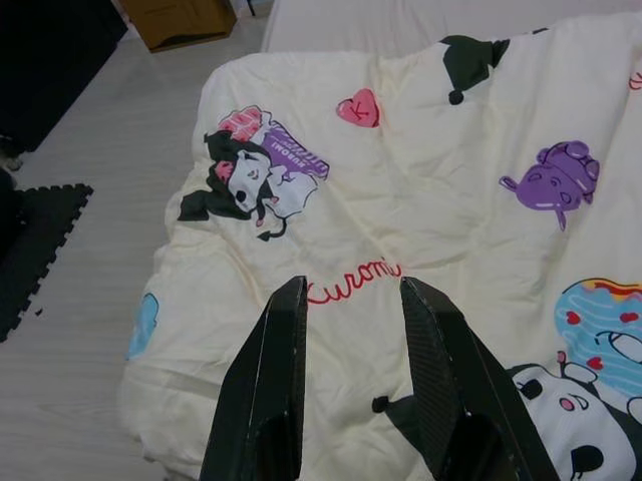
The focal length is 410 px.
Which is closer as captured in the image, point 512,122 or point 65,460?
point 512,122

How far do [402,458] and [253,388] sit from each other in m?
0.317

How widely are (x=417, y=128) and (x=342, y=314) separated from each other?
0.943 ft

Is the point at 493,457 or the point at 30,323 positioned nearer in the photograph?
the point at 493,457

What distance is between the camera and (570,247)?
426mm

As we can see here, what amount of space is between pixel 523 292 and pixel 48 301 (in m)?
1.214

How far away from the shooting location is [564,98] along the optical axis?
0.526 metres

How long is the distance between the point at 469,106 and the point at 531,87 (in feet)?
0.274

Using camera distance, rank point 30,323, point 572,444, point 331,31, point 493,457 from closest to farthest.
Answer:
1. point 493,457
2. point 572,444
3. point 331,31
4. point 30,323

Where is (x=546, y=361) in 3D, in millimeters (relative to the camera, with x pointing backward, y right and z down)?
(-358, 194, 105)

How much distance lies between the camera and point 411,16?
0.765m

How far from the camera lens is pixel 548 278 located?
0.411 meters

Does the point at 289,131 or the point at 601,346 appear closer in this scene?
the point at 601,346

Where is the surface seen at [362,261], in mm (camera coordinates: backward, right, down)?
(-458, 45, 24)

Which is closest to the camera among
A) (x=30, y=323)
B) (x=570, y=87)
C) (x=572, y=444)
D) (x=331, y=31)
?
(x=572, y=444)

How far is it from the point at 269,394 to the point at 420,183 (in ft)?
1.544

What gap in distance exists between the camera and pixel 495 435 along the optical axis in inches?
2.66

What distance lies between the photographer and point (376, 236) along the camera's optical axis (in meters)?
0.481

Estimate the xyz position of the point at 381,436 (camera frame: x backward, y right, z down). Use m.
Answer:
(-0.350, 0.050, 0.166)

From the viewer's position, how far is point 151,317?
1.646 feet

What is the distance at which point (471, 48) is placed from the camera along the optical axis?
0.590 m

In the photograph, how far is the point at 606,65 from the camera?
538 millimetres
